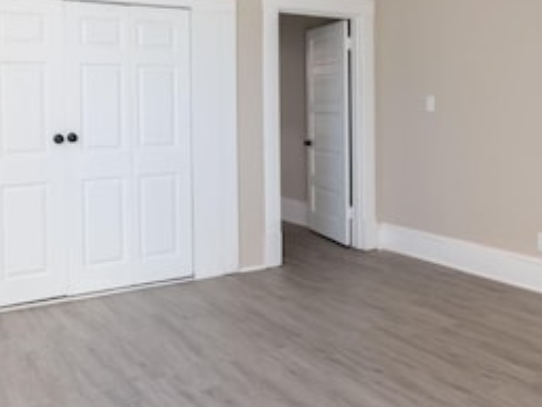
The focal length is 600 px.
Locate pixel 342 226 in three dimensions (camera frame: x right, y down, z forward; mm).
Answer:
(662, 175, 5596)

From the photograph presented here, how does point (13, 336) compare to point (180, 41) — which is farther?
point (180, 41)

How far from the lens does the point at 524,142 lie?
4187 mm

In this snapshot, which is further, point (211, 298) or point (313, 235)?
point (313, 235)

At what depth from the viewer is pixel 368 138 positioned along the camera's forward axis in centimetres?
531

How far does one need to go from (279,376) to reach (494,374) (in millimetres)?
1044

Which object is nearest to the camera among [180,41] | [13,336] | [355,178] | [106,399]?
[106,399]

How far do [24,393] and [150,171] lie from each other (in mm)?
1832

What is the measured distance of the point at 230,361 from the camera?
127 inches

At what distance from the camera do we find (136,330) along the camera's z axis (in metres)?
3.67

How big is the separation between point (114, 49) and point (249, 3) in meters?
1.13

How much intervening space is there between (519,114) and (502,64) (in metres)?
0.40

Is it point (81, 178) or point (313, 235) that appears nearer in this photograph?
point (81, 178)

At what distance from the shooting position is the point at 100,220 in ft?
14.0

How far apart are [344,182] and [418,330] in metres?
2.09

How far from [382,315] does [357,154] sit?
185 centimetres

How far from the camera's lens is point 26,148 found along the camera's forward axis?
390 centimetres

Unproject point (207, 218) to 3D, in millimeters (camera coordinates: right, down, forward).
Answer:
(-479, 79, 4620)

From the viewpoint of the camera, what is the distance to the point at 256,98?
4637mm

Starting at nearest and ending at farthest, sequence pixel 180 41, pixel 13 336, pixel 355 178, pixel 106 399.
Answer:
pixel 106 399 → pixel 13 336 → pixel 180 41 → pixel 355 178

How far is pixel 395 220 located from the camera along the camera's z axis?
5.36 metres

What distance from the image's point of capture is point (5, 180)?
387cm

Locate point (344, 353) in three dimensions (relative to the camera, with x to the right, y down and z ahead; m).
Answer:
(0.39, 0.76, 3.32)
